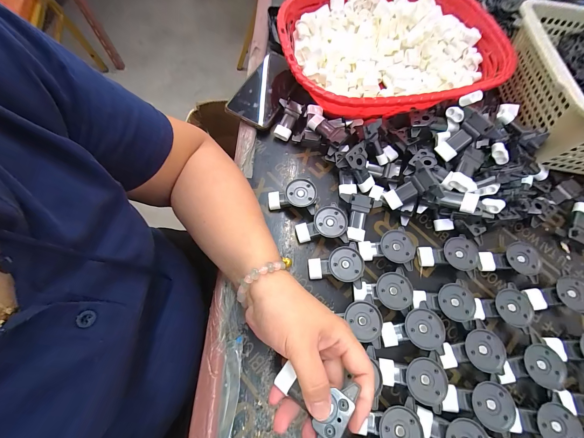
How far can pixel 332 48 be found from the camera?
17.28 inches

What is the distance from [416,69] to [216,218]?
0.44 m

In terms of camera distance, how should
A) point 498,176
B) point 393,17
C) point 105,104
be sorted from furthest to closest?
point 393,17 → point 498,176 → point 105,104

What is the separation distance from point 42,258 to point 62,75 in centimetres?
14.3

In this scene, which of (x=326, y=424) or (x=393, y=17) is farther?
(x=393, y=17)

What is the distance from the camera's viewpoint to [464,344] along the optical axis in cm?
29.1

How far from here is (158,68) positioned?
1536 mm

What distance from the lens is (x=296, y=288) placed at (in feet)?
0.78

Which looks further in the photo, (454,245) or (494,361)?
(454,245)

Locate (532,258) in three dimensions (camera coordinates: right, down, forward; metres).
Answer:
(0.313, 0.052, 0.329)

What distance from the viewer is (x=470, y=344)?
0.29m

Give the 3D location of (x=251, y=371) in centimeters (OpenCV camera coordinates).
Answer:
(-4.7, 17.5, 29.0)

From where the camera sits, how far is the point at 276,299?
0.22 meters

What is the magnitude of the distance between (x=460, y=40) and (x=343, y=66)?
0.20 metres

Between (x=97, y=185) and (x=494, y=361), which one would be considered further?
(x=494, y=361)

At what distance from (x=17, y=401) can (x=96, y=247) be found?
0.10 meters

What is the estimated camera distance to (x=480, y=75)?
40.9 cm

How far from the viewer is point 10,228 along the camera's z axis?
0.15 metres

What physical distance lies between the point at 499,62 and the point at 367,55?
0.20 metres

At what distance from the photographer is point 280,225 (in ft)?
1.18

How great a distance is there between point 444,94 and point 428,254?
0.22 meters

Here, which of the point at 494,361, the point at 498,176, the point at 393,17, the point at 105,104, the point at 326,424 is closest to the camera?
the point at 326,424

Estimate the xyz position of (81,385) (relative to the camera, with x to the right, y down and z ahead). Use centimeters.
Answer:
(-14.9, 11.8, 17.9)
